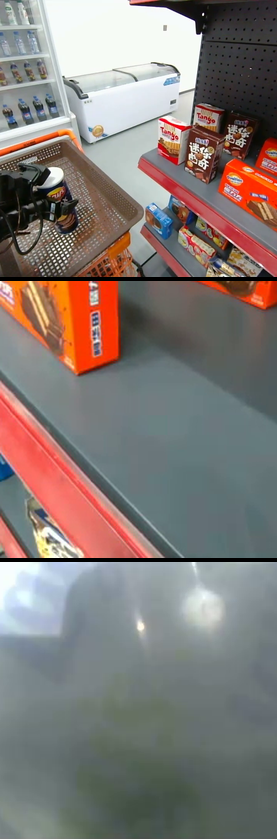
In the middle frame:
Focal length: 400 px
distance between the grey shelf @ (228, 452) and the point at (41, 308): 0.198 m.
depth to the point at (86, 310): 0.310 m.
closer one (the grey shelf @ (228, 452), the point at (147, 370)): The grey shelf @ (228, 452).
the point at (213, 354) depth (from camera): 0.364 m.
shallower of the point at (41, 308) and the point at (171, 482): The point at (171, 482).
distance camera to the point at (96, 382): 0.331 m.
